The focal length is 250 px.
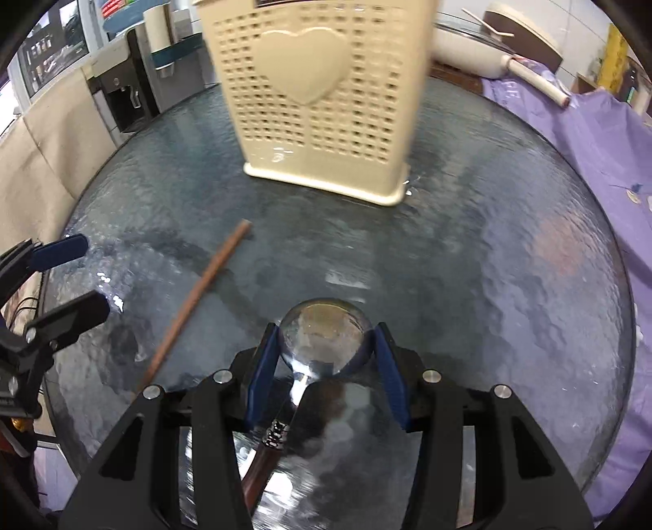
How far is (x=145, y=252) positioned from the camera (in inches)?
6.60

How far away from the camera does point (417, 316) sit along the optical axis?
0.137 m

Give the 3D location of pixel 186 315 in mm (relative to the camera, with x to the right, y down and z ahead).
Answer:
(-88, 33, 139)

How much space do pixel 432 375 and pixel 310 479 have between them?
0.276 ft

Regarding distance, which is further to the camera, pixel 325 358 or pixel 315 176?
pixel 315 176

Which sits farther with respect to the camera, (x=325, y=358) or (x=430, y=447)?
(x=325, y=358)

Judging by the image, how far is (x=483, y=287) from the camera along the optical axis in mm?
144

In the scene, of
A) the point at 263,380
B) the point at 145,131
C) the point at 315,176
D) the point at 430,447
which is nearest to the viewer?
the point at 430,447

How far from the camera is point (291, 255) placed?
161mm

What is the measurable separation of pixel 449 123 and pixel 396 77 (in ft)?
0.751

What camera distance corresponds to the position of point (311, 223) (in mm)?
174

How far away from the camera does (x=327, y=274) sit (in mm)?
153

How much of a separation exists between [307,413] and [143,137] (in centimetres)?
44.9

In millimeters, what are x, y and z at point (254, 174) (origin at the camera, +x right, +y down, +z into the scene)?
(-61, -77, 200)

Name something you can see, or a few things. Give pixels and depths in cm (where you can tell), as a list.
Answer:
- water dispenser [122, 94]
- chopstick [192, 298]: 14.6 cm
- metal spoon [324, 338]: 11.3 cm

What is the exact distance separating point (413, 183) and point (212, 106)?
340mm

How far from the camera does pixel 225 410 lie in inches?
2.55

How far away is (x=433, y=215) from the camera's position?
0.578ft
